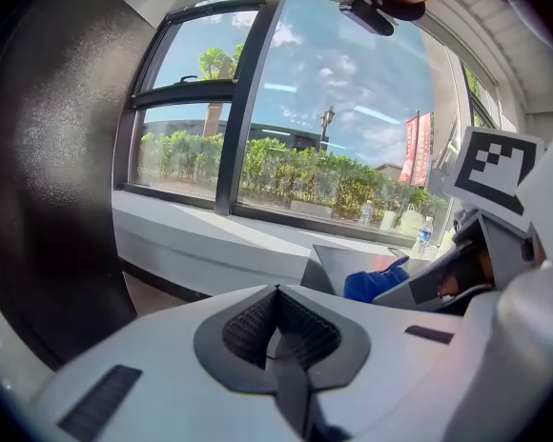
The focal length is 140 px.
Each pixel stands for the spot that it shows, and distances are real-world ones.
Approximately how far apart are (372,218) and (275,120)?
83.6cm

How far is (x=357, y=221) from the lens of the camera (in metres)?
0.83

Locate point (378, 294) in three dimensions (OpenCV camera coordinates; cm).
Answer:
(10.4, 7.7, 12.2)

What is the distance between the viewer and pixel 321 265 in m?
0.24

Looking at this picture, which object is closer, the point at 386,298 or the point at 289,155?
the point at 386,298

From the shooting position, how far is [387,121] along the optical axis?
2.110 feet

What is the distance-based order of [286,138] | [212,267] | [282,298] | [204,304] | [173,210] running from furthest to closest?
[286,138]
[173,210]
[212,267]
[282,298]
[204,304]

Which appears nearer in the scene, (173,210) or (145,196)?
(173,210)

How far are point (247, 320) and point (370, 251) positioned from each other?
69.9cm

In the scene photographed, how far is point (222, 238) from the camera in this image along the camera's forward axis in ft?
1.56

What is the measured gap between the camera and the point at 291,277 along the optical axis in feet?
1.60

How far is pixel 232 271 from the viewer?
0.50 m

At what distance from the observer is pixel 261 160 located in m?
0.76

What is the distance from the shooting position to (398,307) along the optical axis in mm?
90

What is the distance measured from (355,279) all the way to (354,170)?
0.79m

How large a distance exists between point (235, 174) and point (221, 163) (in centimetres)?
9.2

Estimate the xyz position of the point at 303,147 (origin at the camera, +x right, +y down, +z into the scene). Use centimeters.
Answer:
(15.0, -40.6, 72.8)

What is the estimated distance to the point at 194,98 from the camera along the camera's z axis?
60.6cm

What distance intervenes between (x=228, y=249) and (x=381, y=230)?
939 millimetres

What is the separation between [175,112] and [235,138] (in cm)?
55.0

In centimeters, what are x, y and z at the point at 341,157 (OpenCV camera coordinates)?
(37.1, -35.8, 73.3)

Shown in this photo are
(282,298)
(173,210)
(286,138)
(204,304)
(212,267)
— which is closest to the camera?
(204,304)

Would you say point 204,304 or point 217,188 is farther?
point 217,188
